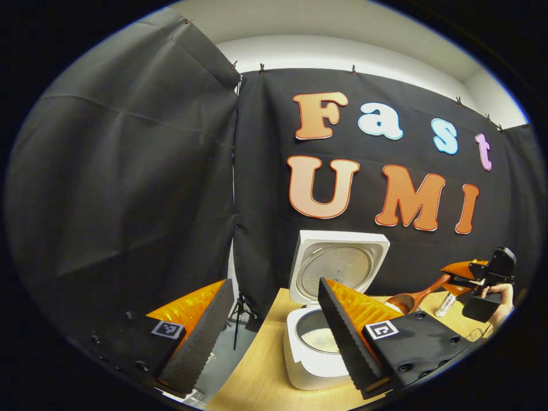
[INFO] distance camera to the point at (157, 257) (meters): 0.474
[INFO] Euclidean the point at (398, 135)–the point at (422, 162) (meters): 0.196
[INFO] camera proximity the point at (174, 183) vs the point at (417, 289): point at (174, 183)
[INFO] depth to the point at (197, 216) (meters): 0.685
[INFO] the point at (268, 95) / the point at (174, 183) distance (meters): 0.757
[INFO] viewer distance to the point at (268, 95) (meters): 0.856
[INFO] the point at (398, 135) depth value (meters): 0.679
